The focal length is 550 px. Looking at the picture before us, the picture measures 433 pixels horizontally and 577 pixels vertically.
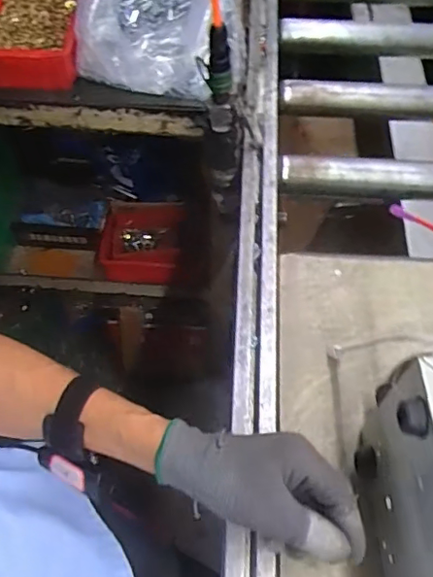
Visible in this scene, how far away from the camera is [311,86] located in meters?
0.760

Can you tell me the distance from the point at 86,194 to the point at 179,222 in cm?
18.5

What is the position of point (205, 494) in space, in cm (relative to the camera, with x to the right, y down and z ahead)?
(-0.8, 14.8, 39.9)

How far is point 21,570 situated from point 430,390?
0.383m

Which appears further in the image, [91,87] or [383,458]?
[91,87]

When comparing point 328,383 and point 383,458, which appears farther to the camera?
point 328,383

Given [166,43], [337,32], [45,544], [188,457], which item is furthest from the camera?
[337,32]

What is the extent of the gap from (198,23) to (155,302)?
52.5 cm

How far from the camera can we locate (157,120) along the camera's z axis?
2.272 ft

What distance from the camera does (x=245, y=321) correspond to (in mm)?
547

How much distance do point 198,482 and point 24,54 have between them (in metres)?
0.537

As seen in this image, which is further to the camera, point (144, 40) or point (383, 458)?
point (144, 40)

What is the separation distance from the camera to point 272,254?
1.949 feet

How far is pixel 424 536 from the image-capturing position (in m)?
0.420

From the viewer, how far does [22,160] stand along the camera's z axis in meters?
1.084

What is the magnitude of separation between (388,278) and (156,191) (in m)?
0.575

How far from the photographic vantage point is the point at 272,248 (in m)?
0.598

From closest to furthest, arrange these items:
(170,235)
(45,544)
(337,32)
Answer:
(45,544), (337,32), (170,235)

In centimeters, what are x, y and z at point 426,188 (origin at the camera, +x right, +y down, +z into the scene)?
(26.4, -12.6, 69.5)

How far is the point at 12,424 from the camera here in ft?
1.455

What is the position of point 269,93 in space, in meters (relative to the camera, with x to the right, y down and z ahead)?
(0.071, -0.263, 0.732)

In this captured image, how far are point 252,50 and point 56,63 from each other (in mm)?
280

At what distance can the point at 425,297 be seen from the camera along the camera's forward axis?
1.868ft
